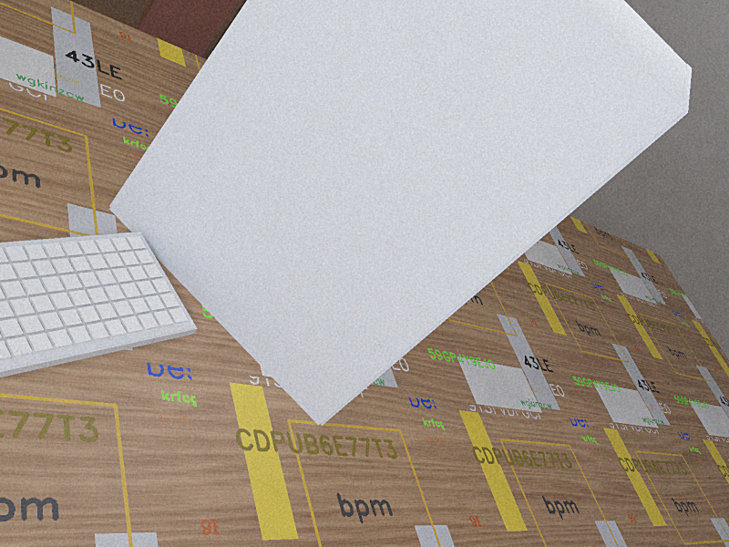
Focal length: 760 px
Do you think pixel (241, 500) or pixel (628, 278) is closer to the camera? pixel (241, 500)
Tell me the distance from the viewpoint to pixel (103, 378). Answer in cm. 68.9
What distance separates pixel (313, 413) from the camera in cm? 82.4
Pixel (30, 144) and pixel (462, 291): which of them is farther from the lens? pixel (30, 144)
Based on this photo, what's the distance between pixel (30, 144) and pixel (103, 378) in cm? 29.5
Is pixel (575, 188) less than 100 centimetres from the camera? yes
How much is the distance from pixel (462, 291) to pixel (241, 500) in cm? 28.3
How far from pixel (628, 278) is pixel (313, 413) in cm? 119.7
